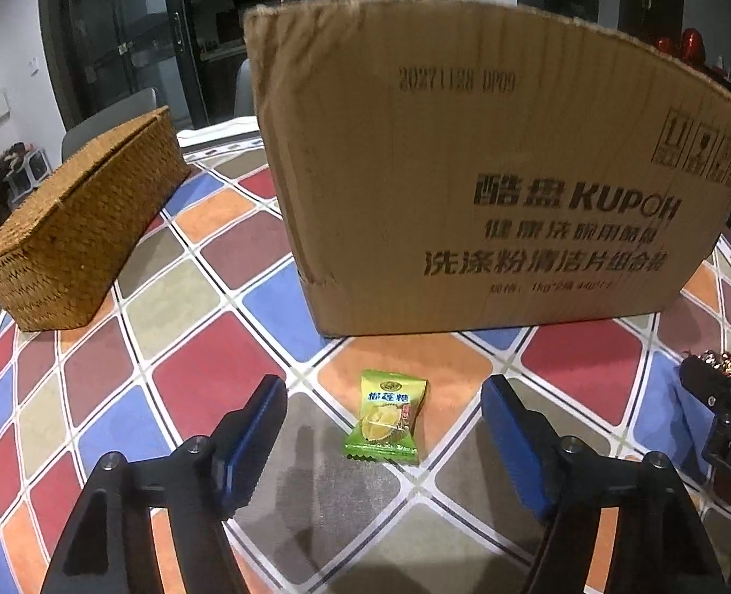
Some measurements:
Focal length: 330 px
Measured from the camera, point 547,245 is 11.6 centimeters away.
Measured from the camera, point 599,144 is 7.9 centimeters away.
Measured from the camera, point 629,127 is 7.2 centimeters away.
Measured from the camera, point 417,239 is 11.6 centimeters away.
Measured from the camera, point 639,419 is 11.8 centimeters away.
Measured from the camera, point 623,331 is 15.3 centimeters away.
